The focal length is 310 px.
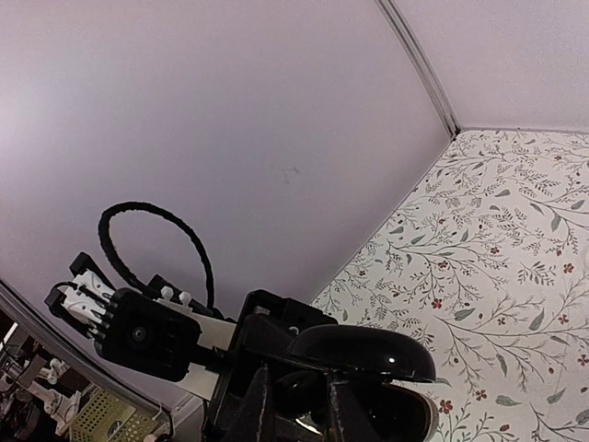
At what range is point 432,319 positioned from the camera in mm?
415

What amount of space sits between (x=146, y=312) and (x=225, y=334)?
66mm

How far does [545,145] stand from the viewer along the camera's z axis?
0.484m

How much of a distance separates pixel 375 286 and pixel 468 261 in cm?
17.0

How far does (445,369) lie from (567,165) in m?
0.425

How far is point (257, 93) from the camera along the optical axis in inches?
21.87

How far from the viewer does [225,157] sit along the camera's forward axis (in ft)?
1.823

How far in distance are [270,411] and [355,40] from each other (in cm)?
72.2

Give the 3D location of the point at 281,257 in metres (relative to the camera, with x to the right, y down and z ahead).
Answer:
(-0.030, 0.078, 0.638)

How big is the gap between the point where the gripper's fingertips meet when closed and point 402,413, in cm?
3.7

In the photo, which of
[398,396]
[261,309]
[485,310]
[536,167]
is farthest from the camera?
[536,167]

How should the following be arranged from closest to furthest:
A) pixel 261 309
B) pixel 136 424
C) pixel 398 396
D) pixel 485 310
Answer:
pixel 398 396 → pixel 261 309 → pixel 485 310 → pixel 136 424

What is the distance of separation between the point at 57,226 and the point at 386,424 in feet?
1.875

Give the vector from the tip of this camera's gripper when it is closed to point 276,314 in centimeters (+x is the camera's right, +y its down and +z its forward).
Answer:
(-1.3, 0.6, 9.4)

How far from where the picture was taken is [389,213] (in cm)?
73.6

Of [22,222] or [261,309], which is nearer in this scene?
[261,309]

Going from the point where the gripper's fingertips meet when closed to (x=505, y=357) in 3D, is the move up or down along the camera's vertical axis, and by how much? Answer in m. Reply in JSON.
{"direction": "down", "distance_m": 0.118}

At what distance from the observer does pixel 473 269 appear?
16.88 inches

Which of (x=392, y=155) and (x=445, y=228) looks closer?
(x=445, y=228)

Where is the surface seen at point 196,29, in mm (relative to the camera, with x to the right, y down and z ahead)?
(-180, -345, 480)

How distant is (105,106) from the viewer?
44.4 centimetres

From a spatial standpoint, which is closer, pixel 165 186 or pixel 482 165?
pixel 165 186

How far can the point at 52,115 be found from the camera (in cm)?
40.4

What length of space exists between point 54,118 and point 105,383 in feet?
1.673

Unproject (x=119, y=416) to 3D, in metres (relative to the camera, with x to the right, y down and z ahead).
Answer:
(-0.475, 0.532, 0.637)

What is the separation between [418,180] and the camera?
75.6cm

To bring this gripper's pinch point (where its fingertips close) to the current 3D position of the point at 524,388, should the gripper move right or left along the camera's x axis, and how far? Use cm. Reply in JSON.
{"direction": "right", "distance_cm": 26.0}
